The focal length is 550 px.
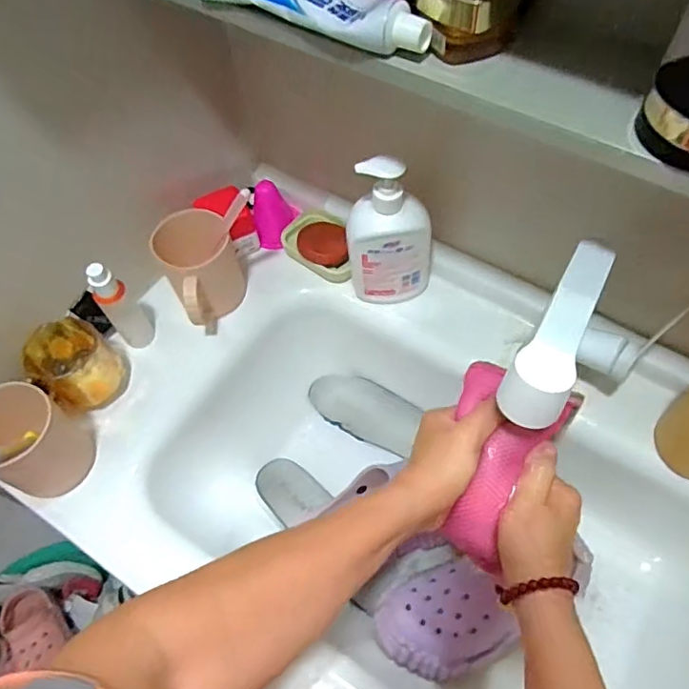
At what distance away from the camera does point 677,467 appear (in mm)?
531

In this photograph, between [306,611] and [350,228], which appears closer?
[306,611]

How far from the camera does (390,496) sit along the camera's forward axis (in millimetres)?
394

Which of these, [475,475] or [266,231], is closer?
[475,475]

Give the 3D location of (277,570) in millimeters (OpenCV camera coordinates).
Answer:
(-41, 138, 333)

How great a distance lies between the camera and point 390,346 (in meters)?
0.76

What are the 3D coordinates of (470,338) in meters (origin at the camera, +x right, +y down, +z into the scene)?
(0.168, -0.007, 0.725)

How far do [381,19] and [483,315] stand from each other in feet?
1.34

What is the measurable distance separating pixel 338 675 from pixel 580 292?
385 millimetres

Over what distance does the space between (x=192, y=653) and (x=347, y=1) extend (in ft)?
1.39

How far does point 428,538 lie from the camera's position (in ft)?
2.04

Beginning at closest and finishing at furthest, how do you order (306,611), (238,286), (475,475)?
(306,611) → (475,475) → (238,286)

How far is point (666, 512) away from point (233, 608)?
51.6cm

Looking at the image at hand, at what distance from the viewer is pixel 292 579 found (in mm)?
334

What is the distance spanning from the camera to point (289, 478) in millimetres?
712

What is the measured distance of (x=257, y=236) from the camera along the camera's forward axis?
75.1 centimetres

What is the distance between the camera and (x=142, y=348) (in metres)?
0.70

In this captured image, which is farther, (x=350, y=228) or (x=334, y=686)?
(x=350, y=228)

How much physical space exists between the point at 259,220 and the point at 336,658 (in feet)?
1.68

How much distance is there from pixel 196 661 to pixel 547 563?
0.807 feet

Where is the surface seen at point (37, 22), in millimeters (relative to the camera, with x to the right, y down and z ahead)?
(-265, -278, 502)

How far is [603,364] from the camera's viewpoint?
1.717 ft

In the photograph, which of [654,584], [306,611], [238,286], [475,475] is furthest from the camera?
[238,286]
